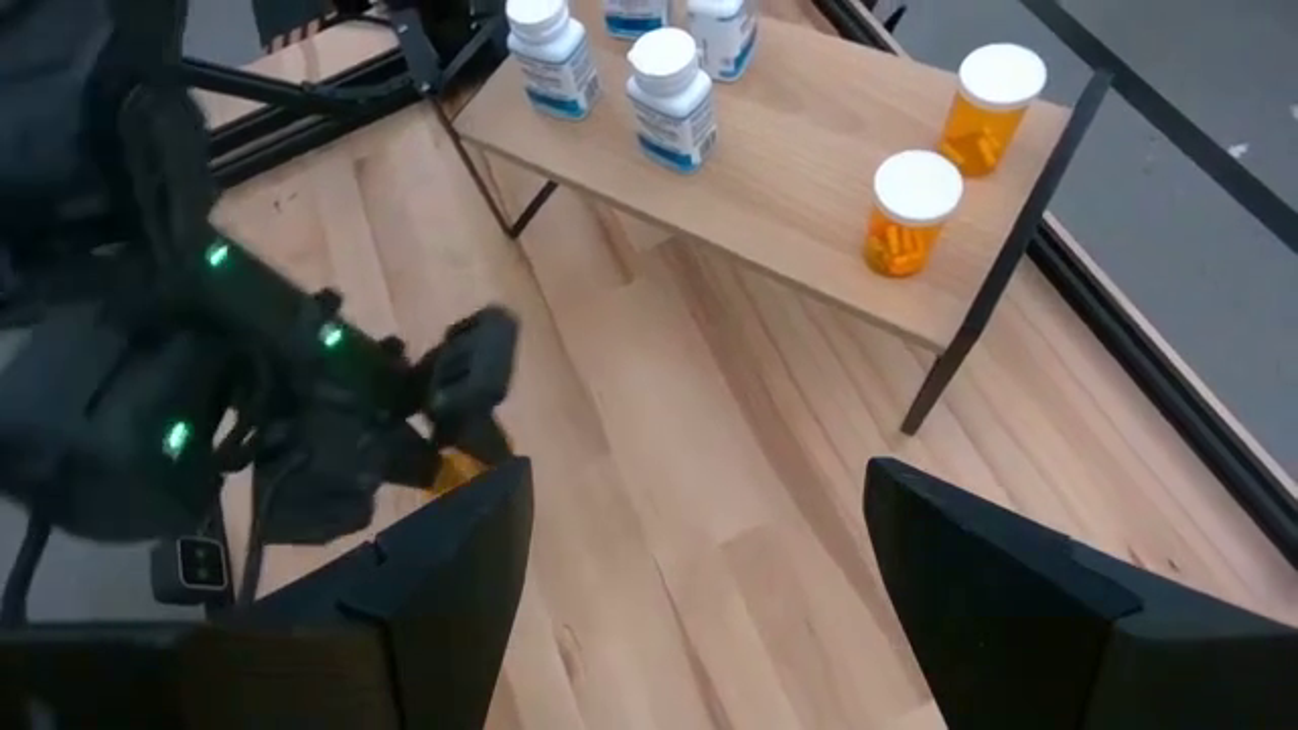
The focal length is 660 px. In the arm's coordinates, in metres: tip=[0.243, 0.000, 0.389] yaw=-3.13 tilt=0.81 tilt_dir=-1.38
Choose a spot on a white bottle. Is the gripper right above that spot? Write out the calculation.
White bottle: at (670, 84)
Going straight down, the gripper lands at: (759, 630)
Gap right in the picture ≈ -0.028 m
Gap up in the picture ≈ 0.287 m
Picture right, in the arm's axes = (cos(yaw), sin(yaw)) = (cos(-3.13), sin(-3.13)) = (-1.000, -0.012)
Picture up, in the arm's axes = (-sin(yaw), cos(yaw)) = (0.012, -1.000)
Move = gap right * picture right + gap up * picture up = -0.028 * (-1.000, -0.012) + 0.287 * (0.012, -1.000) = (0.031, -0.287) m
Goal = tip + move = (0.243, 0.000) + (0.031, -0.287) = (0.274, -0.287) m
Distance to move = sqrt(0.031^2 + (-0.287)^2) = 0.289 m
Lined up (within 0.02 m)? 0.289 >= 0.02, so no
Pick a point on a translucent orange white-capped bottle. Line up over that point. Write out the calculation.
Translucent orange white-capped bottle: at (1002, 69)
Going straight down, the gripper lands at: (759, 630)
Gap right in the picture ≈ 0.159 m
Gap up in the picture ≈ 0.277 m
Picture right, in the arm's axes = (cos(yaw), sin(yaw)) = (cos(-3.13), sin(-3.13)) = (-1.000, -0.012)
Picture up, in the arm's axes = (-sin(yaw), cos(yaw)) = (0.012, -1.000)
Move = gap right * picture right + gap up * picture up = 0.159 * (-1.000, -0.012) + 0.277 * (0.012, -1.000) = (-0.156, -0.279) m
Goal = tip + move = (0.243, 0.000) + (-0.156, -0.279) = (0.087, -0.279) m
Distance to move = sqrt((-0.156)^2 + (-0.279)^2) = 0.320 m
Lined up before the move (within 0.02 m)? 0.320 >= 0.02, so no
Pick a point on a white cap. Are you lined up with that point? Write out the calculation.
White cap: at (917, 175)
Going straight down, the gripper lands at: (759, 630)
Gap right in the picture ≈ 0.102 m
Gap up in the picture ≈ 0.211 m
Picture right, in the arm's axes = (cos(yaw), sin(yaw)) = (cos(-3.13), sin(-3.13)) = (-1.000, -0.012)
Picture up, in the arm's axes = (-sin(yaw), cos(yaw)) = (0.012, -1.000)
Move = gap right * picture right + gap up * picture up = 0.102 * (-1.000, -0.012) + 0.211 * (0.012, -1.000) = (-0.099, -0.212) m
Goal = tip + move = (0.243, 0.000) + (-0.099, -0.212) = (0.144, -0.212) m
Distance to move = sqrt((-0.099)^2 + (-0.212)^2) = 0.234 m
Lined up (within 0.02 m)? 0.234 >= 0.02, so no
